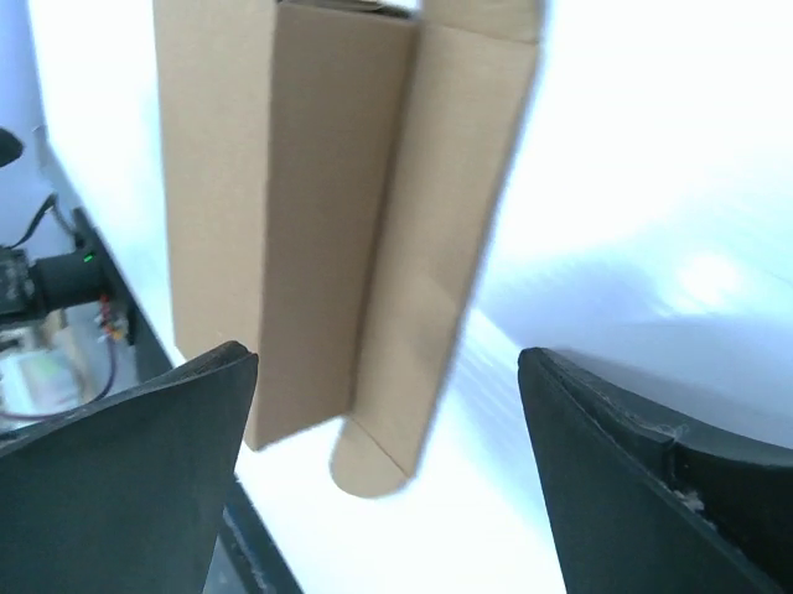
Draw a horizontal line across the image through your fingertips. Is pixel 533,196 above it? Yes.
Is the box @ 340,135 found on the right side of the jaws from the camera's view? No.
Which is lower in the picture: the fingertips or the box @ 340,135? The fingertips.
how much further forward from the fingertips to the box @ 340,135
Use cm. 6.1
